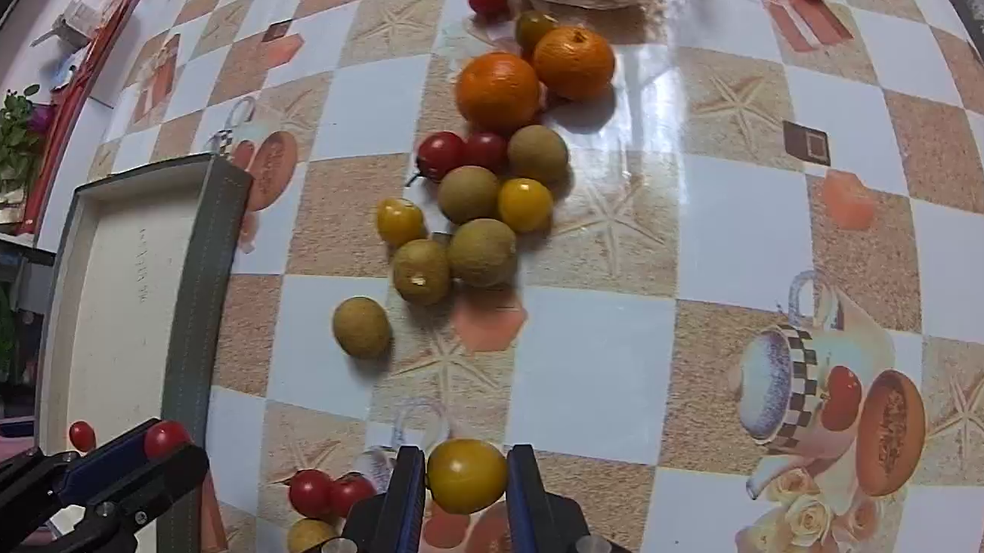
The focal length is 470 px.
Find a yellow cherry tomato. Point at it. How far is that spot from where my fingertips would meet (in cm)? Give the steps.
Where the fingertips would meet: pixel (467, 473), depth ~ 12.9 cm
Yellow cherry tomato: pixel (526, 202), depth ~ 17.7 cm
Forward = object depth - fingertip depth = 17.7 - 12.9 = 4.8 cm
Right of the fingertips ~ 2.4 cm
Down from the fingertips ~ -9.3 cm
Distance = sqrt(forward**2 + right**2 + down**2) = sqrt(4.8**2 + 2.4**2 + (-9.3)**2) = 10.7 cm
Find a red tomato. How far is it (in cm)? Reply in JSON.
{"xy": [307, 485], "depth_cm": 19.5}
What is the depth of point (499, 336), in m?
0.193
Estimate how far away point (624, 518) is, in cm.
16.8
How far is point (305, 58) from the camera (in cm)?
25.3
